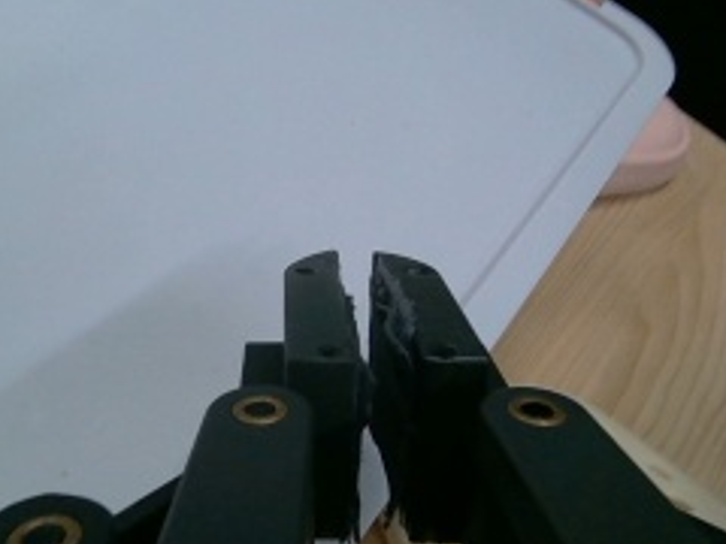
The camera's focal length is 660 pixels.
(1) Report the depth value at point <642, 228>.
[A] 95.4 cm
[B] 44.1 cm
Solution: B
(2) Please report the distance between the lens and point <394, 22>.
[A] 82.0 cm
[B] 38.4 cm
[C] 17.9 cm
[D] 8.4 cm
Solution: C
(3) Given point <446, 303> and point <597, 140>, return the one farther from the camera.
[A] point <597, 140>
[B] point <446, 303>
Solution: A
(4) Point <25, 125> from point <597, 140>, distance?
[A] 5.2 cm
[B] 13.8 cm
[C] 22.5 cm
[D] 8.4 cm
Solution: B
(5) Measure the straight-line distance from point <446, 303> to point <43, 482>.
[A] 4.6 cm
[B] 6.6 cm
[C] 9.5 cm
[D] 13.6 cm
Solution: B
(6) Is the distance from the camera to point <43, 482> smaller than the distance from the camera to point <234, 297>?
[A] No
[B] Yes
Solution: B
